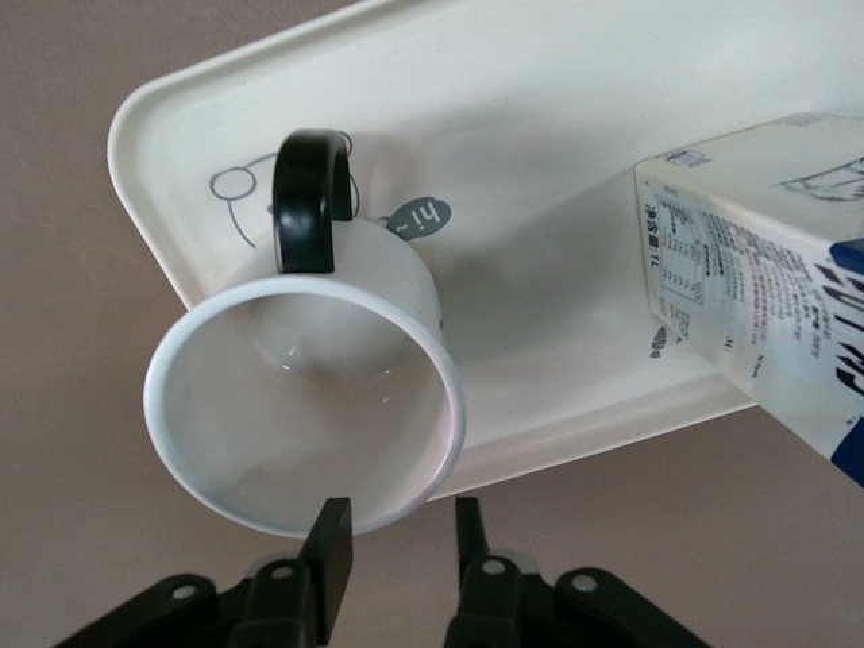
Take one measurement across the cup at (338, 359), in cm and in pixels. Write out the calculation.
Real size ~ 8.2 cm
Edge pixels: (224, 289), (463, 437)
Size in the image = sqrt((463 - 224)**2 + (437 - 289)**2) = 281 px
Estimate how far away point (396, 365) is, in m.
0.239
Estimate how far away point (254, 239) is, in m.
0.219
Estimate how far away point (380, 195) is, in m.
0.215
